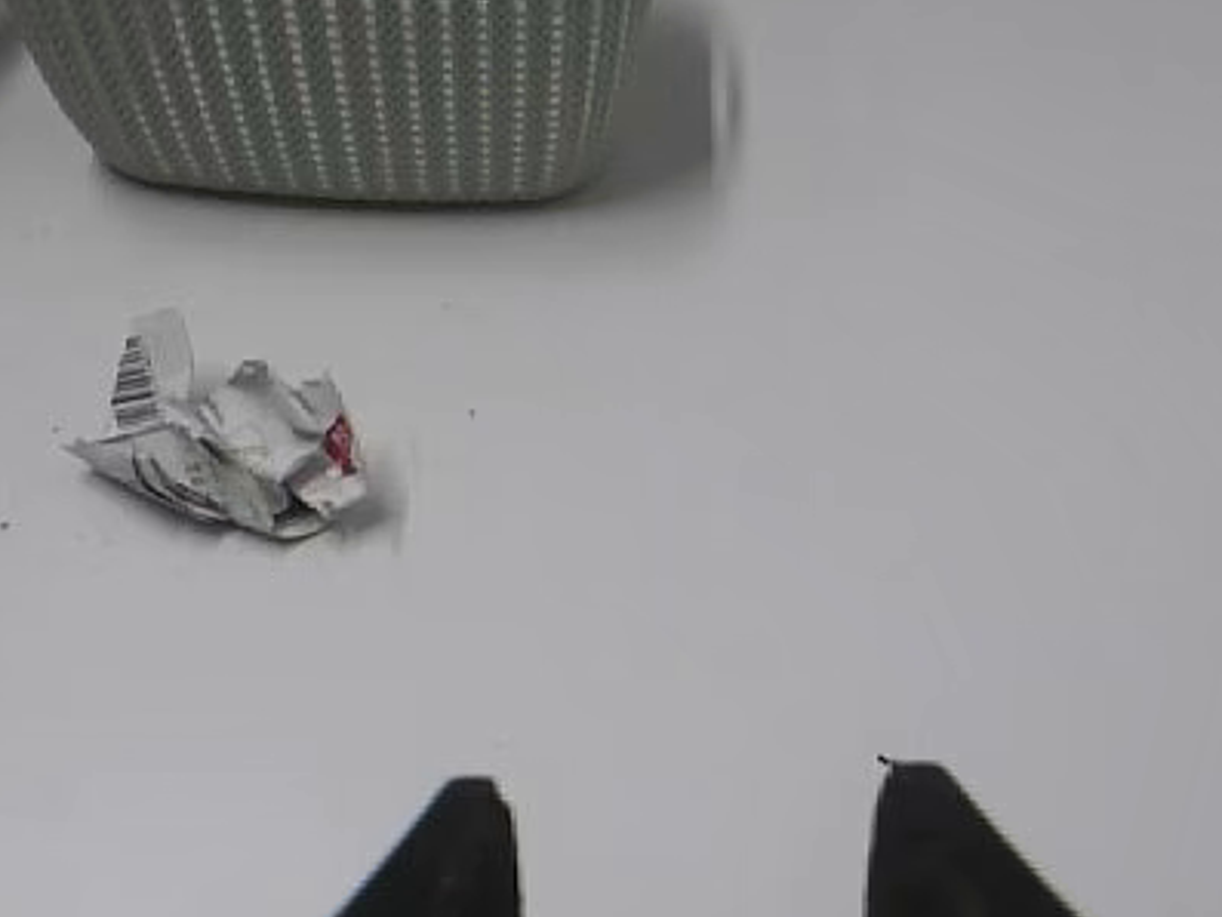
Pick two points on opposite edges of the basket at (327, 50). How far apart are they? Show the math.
Physical size ~ 18.3 cm
Edges: (29, 49), (635, 49)
Size in pixels = 635 - 29 = 606 px
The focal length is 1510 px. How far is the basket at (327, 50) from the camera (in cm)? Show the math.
Depth = focal length * physical size / size in pixels = 1510 * 18.3 / 606 = 45.6 cm
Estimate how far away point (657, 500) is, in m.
0.435
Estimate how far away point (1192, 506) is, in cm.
44.8
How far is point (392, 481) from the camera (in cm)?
43.3
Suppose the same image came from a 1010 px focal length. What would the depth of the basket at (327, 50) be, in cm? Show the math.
Depth = focal length * physical size / size in pixels = 1010 * 18.3 / 606 = 30.5 cm
